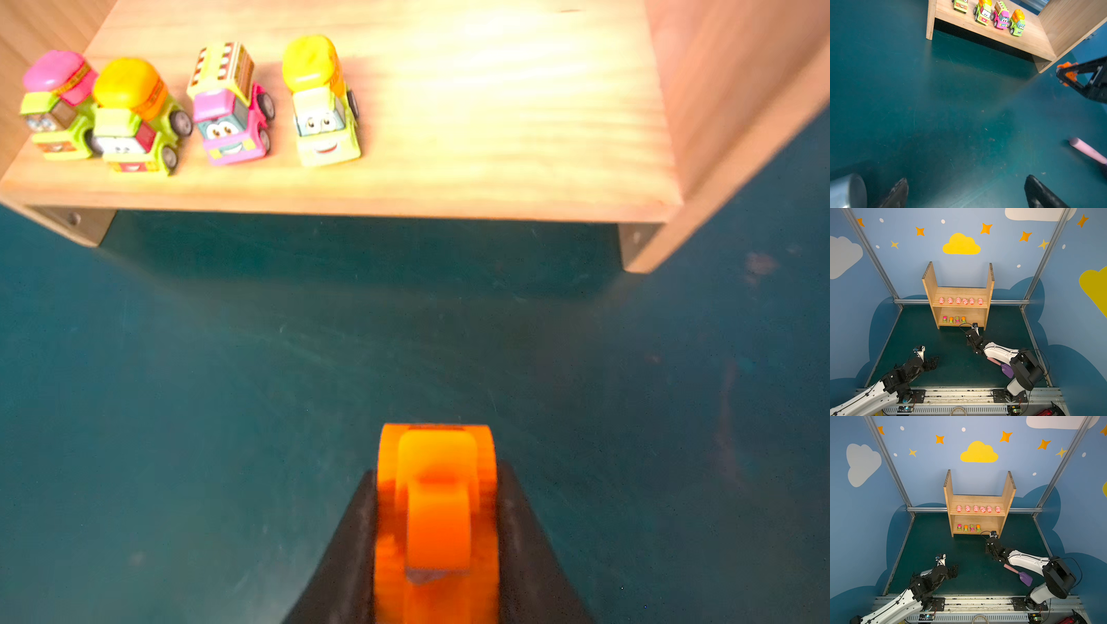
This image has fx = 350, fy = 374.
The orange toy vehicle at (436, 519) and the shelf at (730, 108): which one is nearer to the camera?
The orange toy vehicle, I think.
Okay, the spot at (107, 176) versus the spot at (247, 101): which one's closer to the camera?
It looks like the spot at (247, 101) is nearer.
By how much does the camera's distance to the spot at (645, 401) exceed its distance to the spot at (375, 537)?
About 4.1in.
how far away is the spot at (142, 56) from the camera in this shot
The spot at (142, 56) sits about 9.3in away.
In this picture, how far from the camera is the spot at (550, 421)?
The depth is 7.3in.
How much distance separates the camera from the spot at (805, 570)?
It's about 6.1in away.
